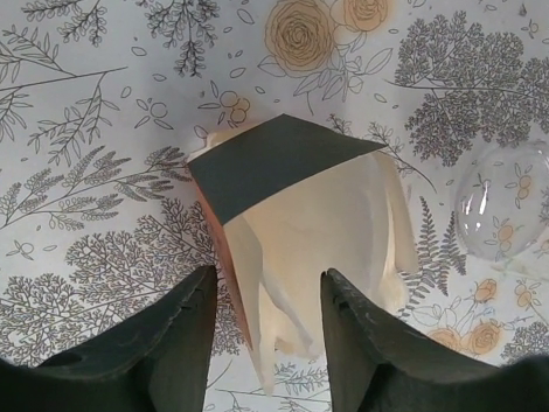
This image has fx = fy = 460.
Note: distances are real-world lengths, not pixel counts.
Pixel <515, 356> lies at a distance from pixel <143, 354> of about thirty-six centimetres.
Pixel <433, 298> lies at a distance from pixel <120, 200> of about twenty-two centimetres.
Pixel <2, 244> lies at a distance from pixel <124, 342> of about eighteen centimetres.
From the viewpoint of this photo, pixel <2, 244> is twenty-three centimetres away.
Seen from the camera, pixel <120, 200> lies at a depth of twenty-four centimetres.
In the depth comparison of pixel <124, 342> and pixel <433, 298>, the closer one is pixel <124, 342>.
